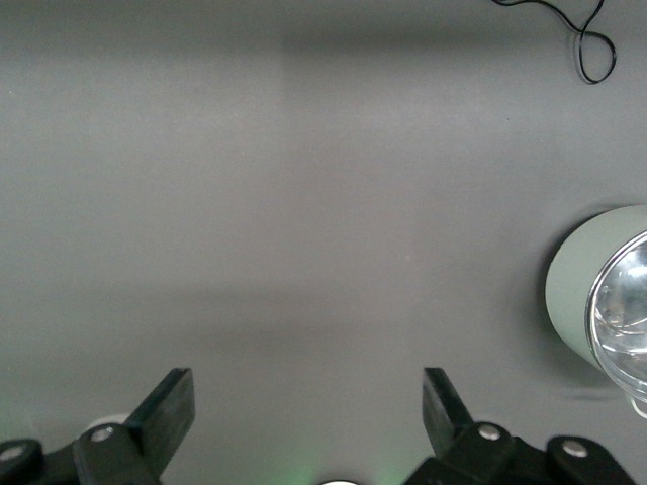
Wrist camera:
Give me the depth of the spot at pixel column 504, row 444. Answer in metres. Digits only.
0.099
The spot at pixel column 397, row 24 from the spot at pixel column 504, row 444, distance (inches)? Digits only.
23.5
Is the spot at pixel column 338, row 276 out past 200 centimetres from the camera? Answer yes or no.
no
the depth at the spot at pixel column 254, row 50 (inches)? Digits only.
23.0
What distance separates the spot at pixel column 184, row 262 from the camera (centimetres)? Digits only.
64.5
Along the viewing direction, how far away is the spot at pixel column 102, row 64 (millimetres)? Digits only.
601
